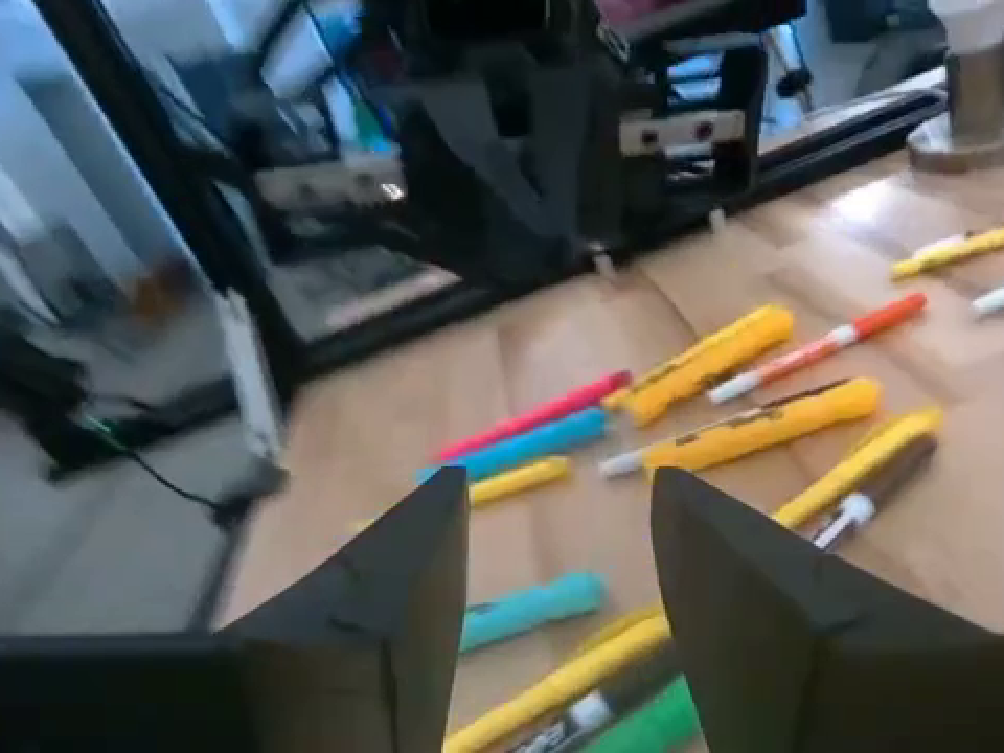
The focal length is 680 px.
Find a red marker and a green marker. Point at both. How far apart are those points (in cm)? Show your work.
Red marker: pixel (906, 306), depth ≈ 38.7 cm
Green marker: pixel (668, 712), depth ≈ 23.4 cm
Gap across the image ≈ 23.5 cm
Depth gap = 38.7 - 23.4 = 15.3 cm
Total distance = sqrt(gap across the image^2 + depth gap^2) = sqrt(23.5^2 + 15.3^2) = 28.0 cm
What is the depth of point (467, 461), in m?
0.405
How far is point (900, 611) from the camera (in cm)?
6.3
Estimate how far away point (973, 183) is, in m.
0.495
